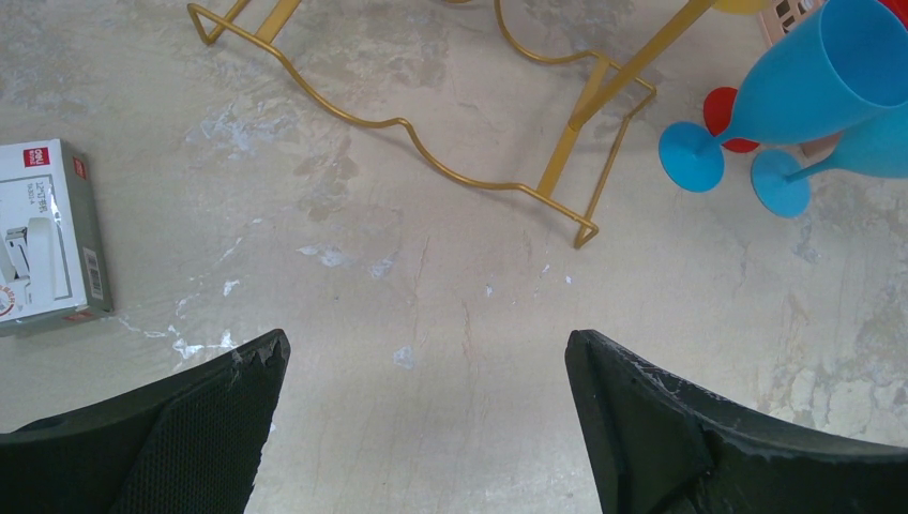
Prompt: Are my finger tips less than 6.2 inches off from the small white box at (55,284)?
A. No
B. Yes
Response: A.

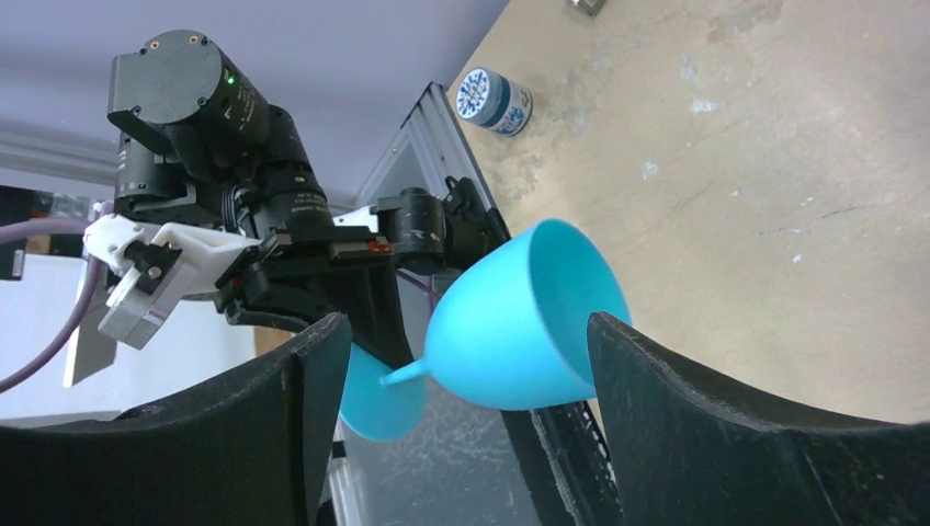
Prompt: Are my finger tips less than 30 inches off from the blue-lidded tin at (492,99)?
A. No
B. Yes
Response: B.

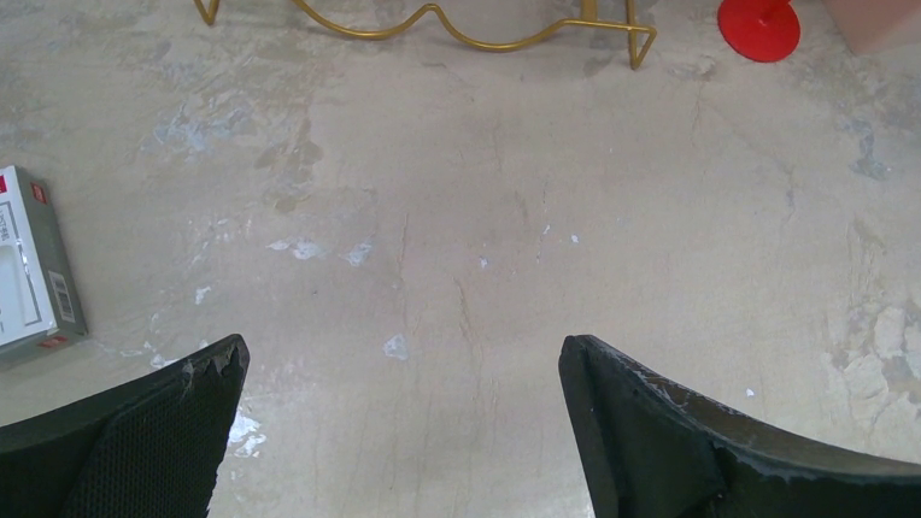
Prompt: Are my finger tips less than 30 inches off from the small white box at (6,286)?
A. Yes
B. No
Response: A.

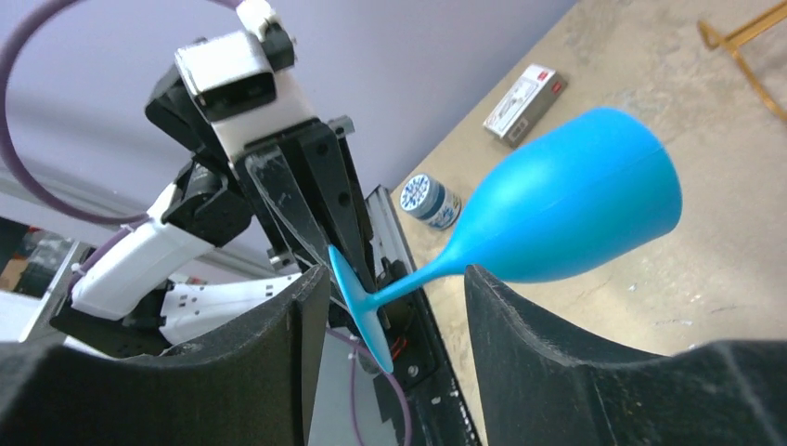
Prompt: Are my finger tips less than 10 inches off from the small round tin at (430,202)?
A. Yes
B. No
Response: B.

